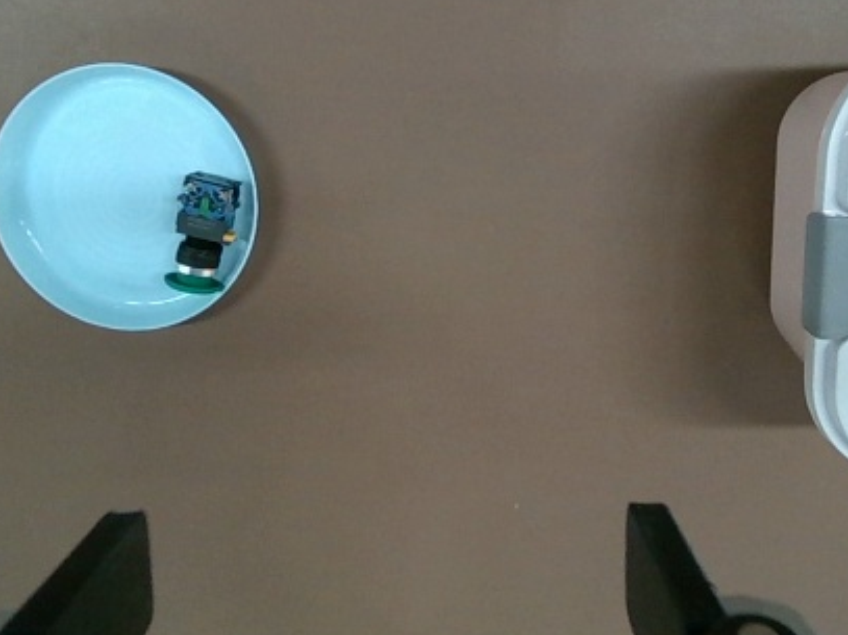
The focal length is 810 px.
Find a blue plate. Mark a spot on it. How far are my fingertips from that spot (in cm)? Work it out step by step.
Where the fingertips would meet: pixel (393, 522), depth ≈ 16.4 cm
Blue plate: pixel (96, 146), depth ≈ 56.1 cm
Forward = object depth − fingertip depth = 56.1 − 16.4 = 39.7 cm
Right of the fingertips ≈ -23.2 cm
Down from the fingertips ≈ -11.1 cm
Distance = √(forward² + right² + down²) = √(39.7² + (-23.2)² + (-11.1)²) = 47.3 cm
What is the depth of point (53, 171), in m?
0.567
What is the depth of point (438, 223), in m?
0.566
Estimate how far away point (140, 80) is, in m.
0.548
